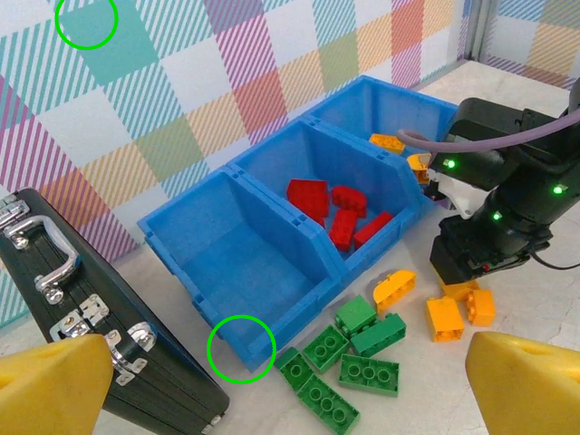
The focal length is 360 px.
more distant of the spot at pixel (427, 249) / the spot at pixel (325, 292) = the spot at pixel (427, 249)
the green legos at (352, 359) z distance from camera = 40.6 cm
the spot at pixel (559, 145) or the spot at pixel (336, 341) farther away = the spot at pixel (336, 341)
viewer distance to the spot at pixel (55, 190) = 51.0 cm
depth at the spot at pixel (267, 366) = 43.6 cm
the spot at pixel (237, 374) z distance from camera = 43.6 cm
